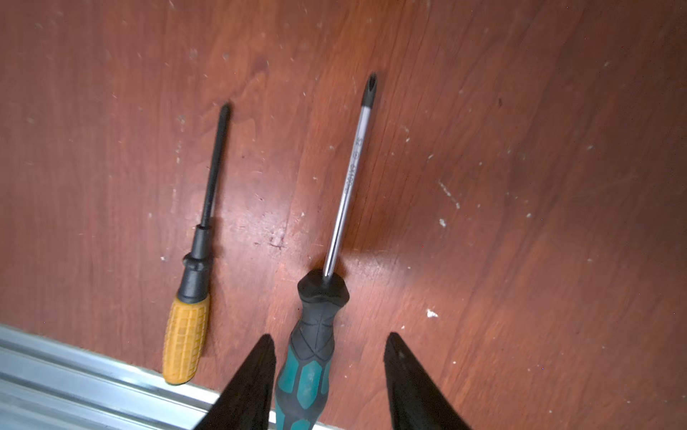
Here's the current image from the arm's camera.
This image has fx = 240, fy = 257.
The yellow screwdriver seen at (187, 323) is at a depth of 0.143 m.
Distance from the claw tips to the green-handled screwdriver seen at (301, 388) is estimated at 0.060 m.
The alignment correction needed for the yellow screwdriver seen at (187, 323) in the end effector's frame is 0.089 m to the left and 0.031 m down.
